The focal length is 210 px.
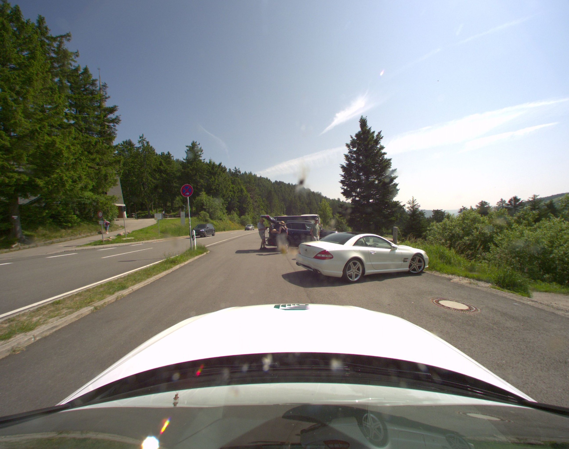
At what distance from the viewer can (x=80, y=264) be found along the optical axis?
821cm

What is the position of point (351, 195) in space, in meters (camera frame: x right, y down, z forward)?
(5.84, -2.57, 19.85)

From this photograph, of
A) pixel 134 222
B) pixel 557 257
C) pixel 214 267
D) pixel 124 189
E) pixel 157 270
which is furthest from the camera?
pixel 124 189

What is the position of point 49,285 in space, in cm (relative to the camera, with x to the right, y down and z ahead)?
(-604, 156, 537)

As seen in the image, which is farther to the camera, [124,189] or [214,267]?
[124,189]

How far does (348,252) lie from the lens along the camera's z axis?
562cm

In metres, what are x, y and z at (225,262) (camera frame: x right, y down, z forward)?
(-2.42, 1.52, 8.23)

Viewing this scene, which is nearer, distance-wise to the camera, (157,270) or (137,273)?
(137,273)

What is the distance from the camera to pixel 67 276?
6409 millimetres

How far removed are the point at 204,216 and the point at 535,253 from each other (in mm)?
46039

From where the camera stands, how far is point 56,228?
20.5 metres

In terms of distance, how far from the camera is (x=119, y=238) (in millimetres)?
20901

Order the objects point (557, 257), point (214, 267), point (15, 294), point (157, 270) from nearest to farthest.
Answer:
point (15, 294) < point (157, 270) < point (214, 267) < point (557, 257)

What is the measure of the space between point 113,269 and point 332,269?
7207 millimetres

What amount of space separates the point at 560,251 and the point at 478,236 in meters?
8.70

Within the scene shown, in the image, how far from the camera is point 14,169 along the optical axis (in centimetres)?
1494

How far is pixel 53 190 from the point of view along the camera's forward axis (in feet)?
55.4

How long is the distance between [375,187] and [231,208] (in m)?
64.4

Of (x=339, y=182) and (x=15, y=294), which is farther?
(x=339, y=182)

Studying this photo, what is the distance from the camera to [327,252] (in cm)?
544

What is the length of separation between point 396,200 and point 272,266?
48.5 feet

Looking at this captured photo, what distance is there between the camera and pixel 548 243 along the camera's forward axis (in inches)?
393

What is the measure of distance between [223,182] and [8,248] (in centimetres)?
4636
